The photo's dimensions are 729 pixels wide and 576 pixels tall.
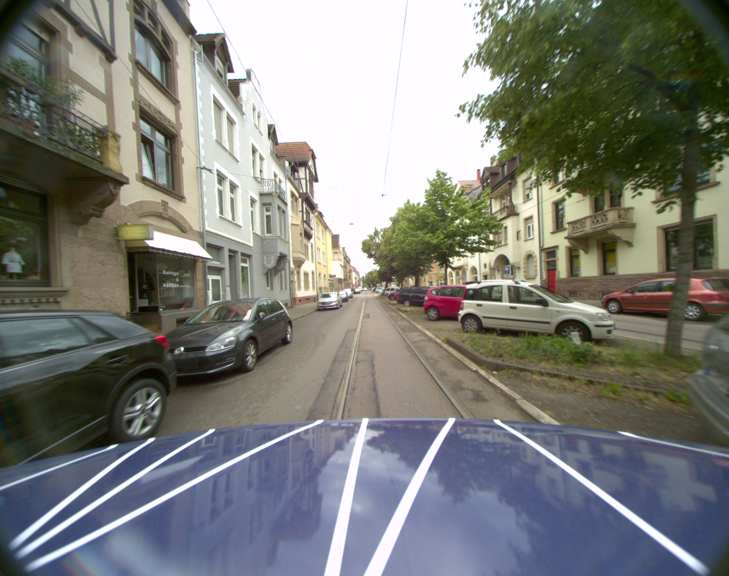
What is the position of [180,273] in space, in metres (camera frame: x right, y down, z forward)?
(-7.25, -0.66, 10.02)

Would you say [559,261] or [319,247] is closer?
[559,261]

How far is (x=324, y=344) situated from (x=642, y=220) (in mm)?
18335

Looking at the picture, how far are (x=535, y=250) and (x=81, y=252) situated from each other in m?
27.9

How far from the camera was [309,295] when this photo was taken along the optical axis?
29.6 meters

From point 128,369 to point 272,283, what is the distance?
16.5 m

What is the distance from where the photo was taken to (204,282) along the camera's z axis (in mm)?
10564

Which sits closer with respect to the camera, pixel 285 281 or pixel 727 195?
pixel 727 195

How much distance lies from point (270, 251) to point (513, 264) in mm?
22735

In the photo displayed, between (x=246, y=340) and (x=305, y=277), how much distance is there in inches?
945

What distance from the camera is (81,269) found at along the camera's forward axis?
19.3 ft

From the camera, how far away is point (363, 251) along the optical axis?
39.6m

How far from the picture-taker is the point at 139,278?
9771 millimetres

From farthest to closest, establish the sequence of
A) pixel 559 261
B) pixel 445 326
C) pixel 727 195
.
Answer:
pixel 559 261, pixel 727 195, pixel 445 326

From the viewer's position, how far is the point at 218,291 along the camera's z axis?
1198 centimetres

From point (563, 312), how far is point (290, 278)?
20.0 meters

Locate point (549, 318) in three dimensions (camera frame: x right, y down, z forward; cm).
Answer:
(434, 65, 606)

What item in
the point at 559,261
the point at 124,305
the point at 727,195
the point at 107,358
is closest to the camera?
the point at 107,358

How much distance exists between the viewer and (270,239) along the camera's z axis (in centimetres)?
1664

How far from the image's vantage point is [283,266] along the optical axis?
18.7 meters

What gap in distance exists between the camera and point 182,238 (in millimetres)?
9499

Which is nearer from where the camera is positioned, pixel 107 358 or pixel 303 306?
pixel 107 358

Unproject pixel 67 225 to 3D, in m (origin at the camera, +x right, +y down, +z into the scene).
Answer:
(-6.49, -1.41, 5.56)
